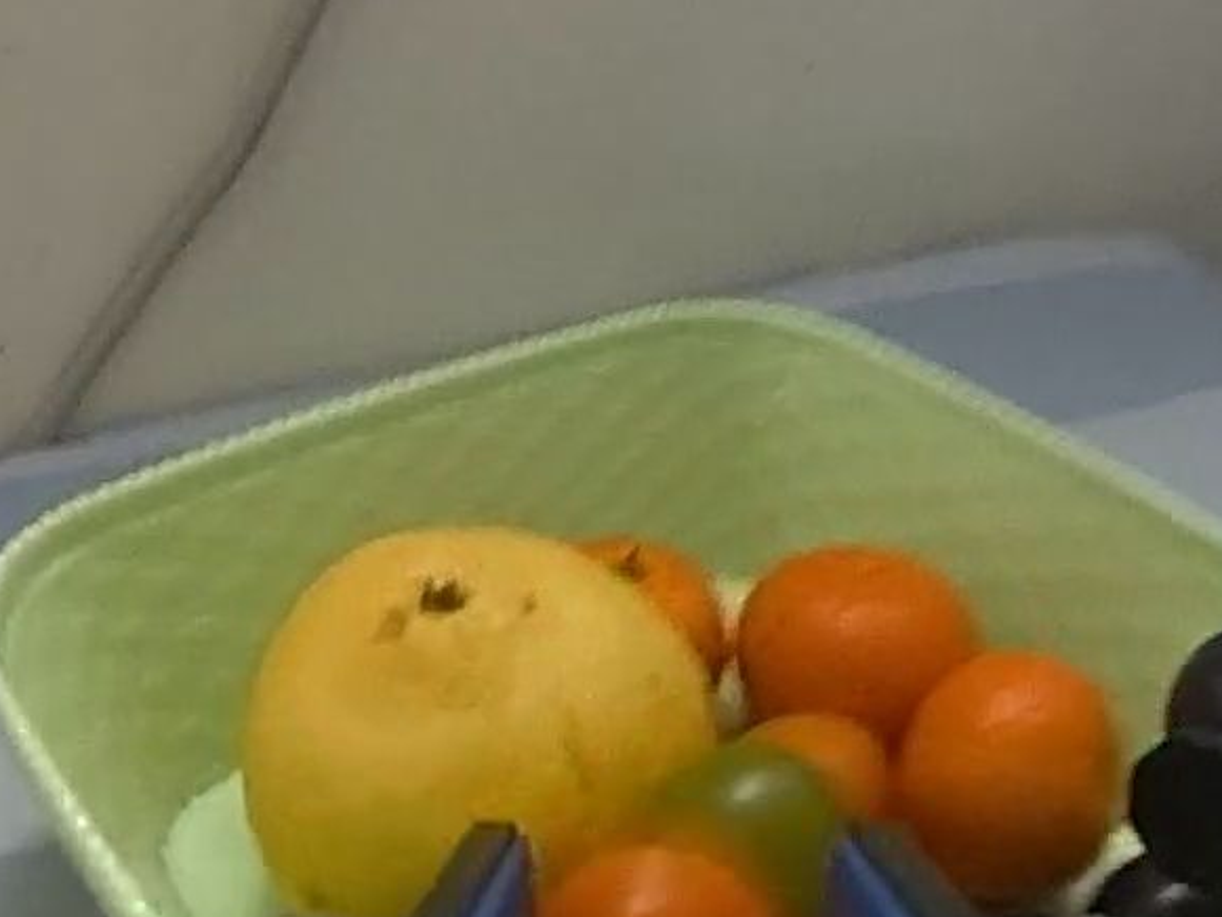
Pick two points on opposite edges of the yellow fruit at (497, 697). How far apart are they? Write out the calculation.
Real span: about 5.9 cm
Endpoints: (243, 775), (682, 642)
Apparent span = sqrt((682 - 243)^2 + (775 - 642)^2) = 459 px
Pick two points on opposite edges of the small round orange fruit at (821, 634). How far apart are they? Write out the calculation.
Real span: about 3.6 cm
Endpoints: (739, 619), (964, 660)
Apparent span = sqrt((964 - 739)^2 + (660 - 619)^2) = 229 px
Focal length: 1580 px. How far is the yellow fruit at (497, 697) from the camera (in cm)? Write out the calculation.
Distance = focal length * real span / apparent span = 1580 * 5.9 / 459 = 20.3 cm
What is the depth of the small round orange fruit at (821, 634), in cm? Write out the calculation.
Distance = focal length * real span / apparent span = 1580 * 3.6 / 229 = 24.8 cm
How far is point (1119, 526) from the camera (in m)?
0.255
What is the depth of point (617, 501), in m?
0.290
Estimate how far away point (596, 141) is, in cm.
37.9
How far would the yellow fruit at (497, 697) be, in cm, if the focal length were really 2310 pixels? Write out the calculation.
Distance = focal length * real span / apparent span = 2310 * 5.9 / 459 = 29.7 cm
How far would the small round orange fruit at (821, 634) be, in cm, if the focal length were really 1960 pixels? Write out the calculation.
Distance = focal length * real span / apparent span = 1960 * 3.6 / 229 = 30.8 cm
